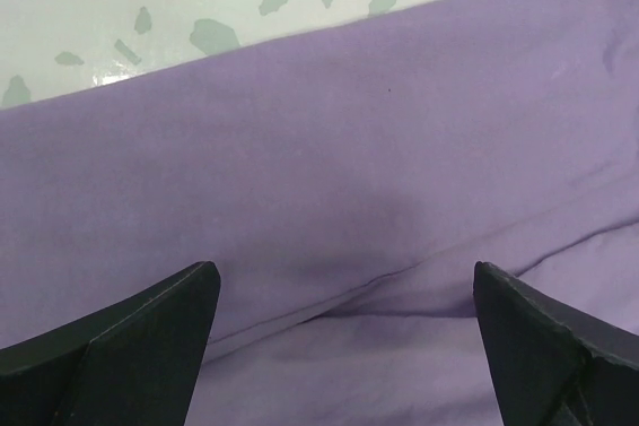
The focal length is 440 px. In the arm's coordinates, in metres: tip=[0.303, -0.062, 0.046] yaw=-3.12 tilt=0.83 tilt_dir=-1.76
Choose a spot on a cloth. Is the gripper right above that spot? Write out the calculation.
Cloth: at (527, 125)
Spot straight below the gripper: (328, 254)
Gap right in the image: about 0.093 m
Gap up in the image: about 0.056 m
Image right, in the arm's axes = (cos(yaw), sin(yaw)) = (cos(-3.12), sin(-3.12)) = (-1.000, -0.022)
Image up, in the arm's axes = (-sin(yaw), cos(yaw)) = (0.022, -1.000)
Move = gap right * image right + gap up * image up = 0.093 * (-1.000, -0.022) + 0.056 * (0.022, -1.000) = (-0.092, -0.058) m
Target = tip + move = (0.303, -0.062) + (-0.092, -0.058) = (0.211, -0.120) m
Distance to move = sqrt((-0.092)^2 + (-0.058)^2) = 0.109 m
Lined up (within 0.02 m)? 0.109 >= 0.02, so no
